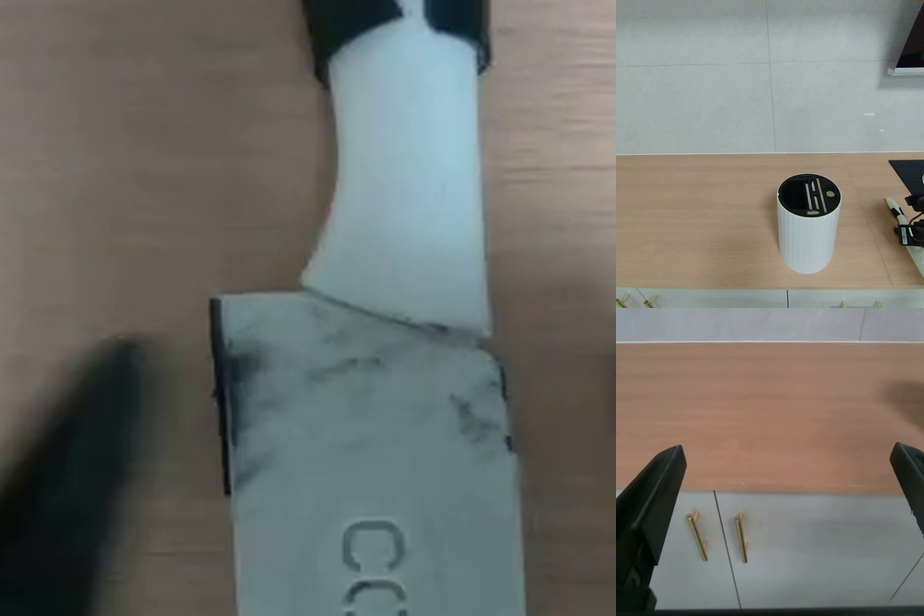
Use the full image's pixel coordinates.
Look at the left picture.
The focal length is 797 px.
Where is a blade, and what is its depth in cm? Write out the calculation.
Location: (378, 509)
Endpoints: (237, 560), (519, 541)
Apparent size = sqrt((519 - 237)^2 + (560 - 541)^2) = 283 px
Real size ≈ 4.3 cm
Depth = focal length * real size / apparent size = 797 * 4.3 / 283 = 12.1 cm
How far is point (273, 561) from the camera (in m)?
0.12
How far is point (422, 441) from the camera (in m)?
0.12
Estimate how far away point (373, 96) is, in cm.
13.4
